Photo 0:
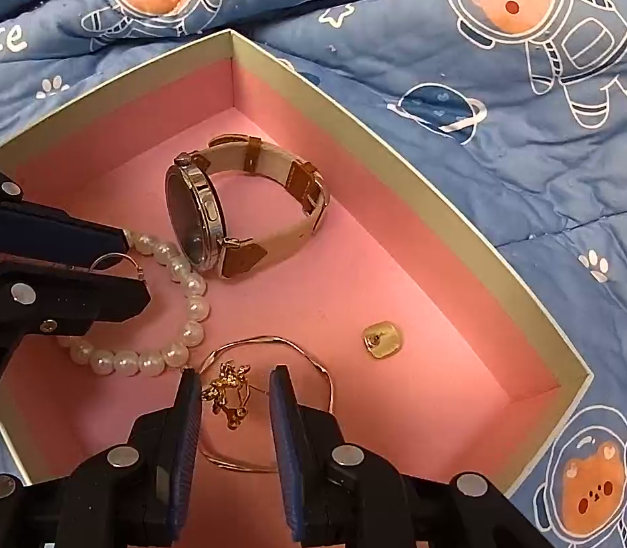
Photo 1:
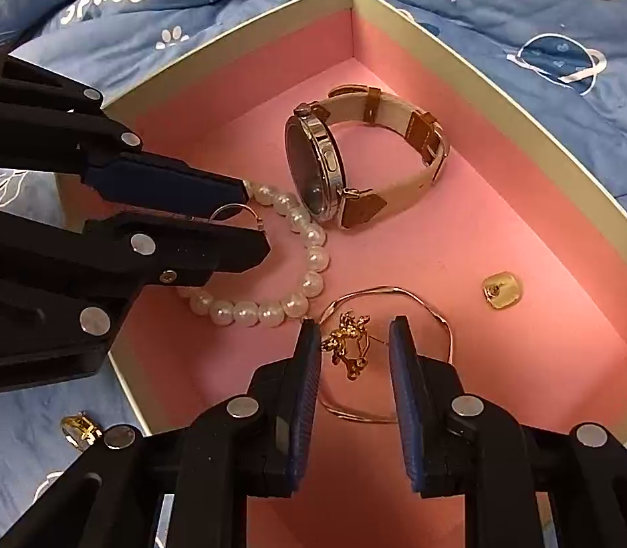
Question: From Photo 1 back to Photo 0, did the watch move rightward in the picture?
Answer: No

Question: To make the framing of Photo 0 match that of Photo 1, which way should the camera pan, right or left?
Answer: Left

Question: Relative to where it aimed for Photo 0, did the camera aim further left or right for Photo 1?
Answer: Left

